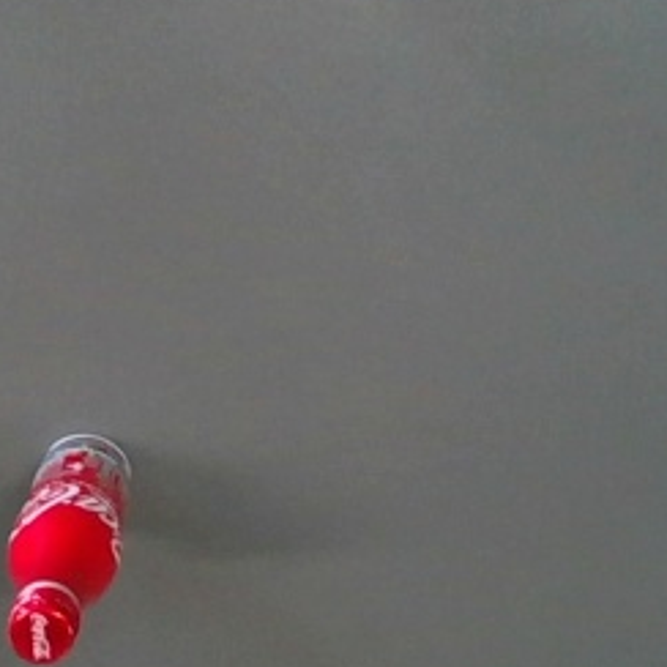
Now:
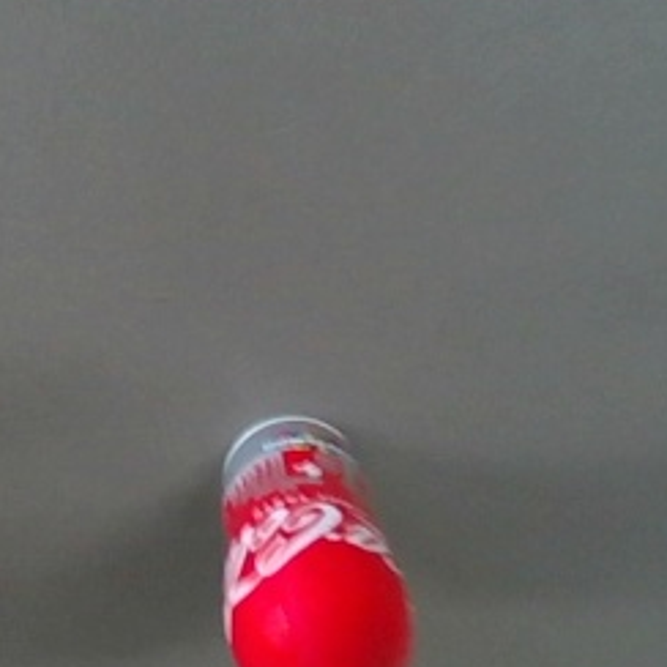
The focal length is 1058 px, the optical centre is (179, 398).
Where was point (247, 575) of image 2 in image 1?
[17, 526]
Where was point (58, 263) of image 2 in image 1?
out of view
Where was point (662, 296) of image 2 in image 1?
[317, 352]
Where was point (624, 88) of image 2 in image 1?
[277, 221]
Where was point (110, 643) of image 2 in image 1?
out of view
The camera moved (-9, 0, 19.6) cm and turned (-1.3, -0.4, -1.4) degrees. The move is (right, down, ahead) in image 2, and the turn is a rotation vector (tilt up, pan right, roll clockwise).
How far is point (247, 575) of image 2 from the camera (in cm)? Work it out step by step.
Match in image 1: (17, 526)
Lens distortion: small
Corrected for the turn = (17, 526) rotated by (1.3, 0.4, 1.4) degrees = (22, 498)
Parallax in x = 22 - 247 = -225 px
Pixels from centre = 22 - 179 = -157 px
Depth = (focal length * move right - pixels from centre * move ahead) / parallax = (1058 * (-9) - (-157) * 19.6) / (-225) = (-9522 - (-3077.2)) / (-225) = -6444.8 / (-225) = 28.6 cm
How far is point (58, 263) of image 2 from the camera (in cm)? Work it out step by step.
Match in image 1: out of view, so can't triangulate
Depth by eye ≈ 36.1 cm
